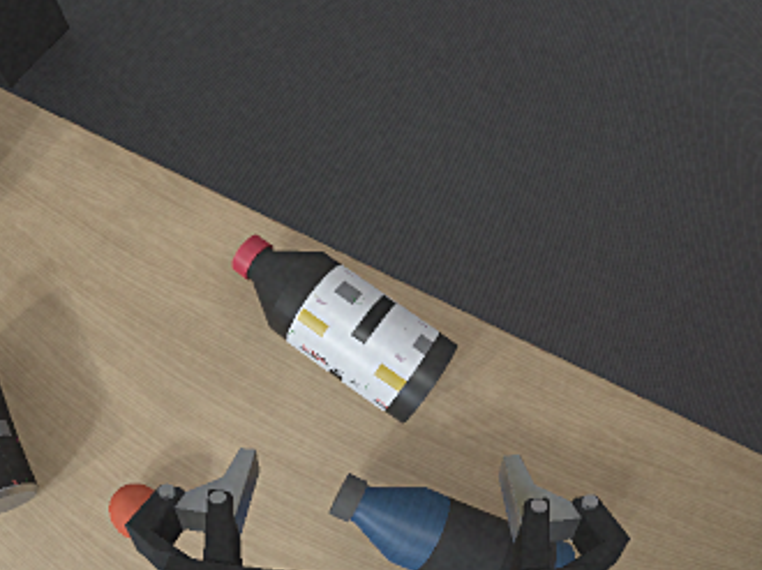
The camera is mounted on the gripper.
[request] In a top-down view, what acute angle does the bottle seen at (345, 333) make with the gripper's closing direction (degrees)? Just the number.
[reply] 33
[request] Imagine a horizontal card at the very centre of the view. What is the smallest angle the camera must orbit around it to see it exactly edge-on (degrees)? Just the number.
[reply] 70
